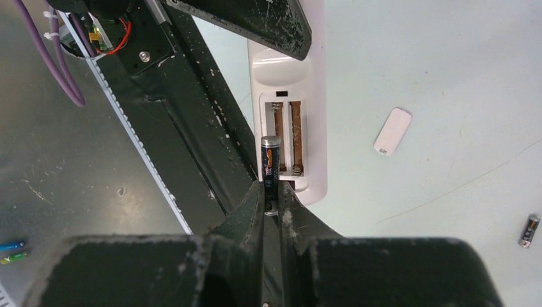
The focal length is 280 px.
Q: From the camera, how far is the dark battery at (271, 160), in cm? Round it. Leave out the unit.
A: 13
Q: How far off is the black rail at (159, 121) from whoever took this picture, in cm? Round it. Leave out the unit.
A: 38
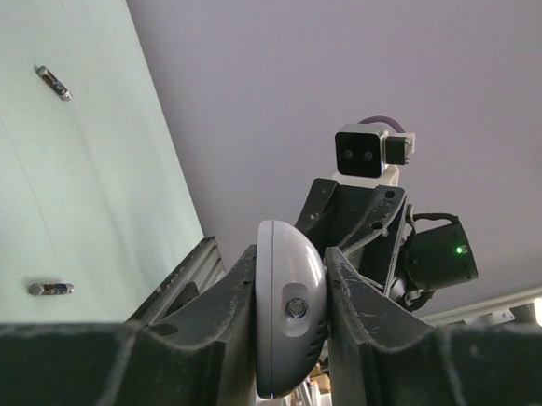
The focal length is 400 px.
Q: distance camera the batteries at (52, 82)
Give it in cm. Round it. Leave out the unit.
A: 44
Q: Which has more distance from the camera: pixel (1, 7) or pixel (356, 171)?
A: pixel (1, 7)
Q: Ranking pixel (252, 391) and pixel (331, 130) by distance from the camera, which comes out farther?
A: pixel (331, 130)
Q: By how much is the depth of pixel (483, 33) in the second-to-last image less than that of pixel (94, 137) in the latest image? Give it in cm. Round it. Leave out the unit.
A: 17
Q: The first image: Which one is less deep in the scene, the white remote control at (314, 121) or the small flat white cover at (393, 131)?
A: white remote control
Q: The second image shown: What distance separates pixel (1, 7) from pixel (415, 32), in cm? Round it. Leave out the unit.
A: 64
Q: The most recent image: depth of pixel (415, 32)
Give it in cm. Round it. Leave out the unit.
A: 73
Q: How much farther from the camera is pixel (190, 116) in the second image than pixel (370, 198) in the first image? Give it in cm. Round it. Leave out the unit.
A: 42
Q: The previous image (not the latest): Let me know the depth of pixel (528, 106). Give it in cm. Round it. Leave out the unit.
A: 34
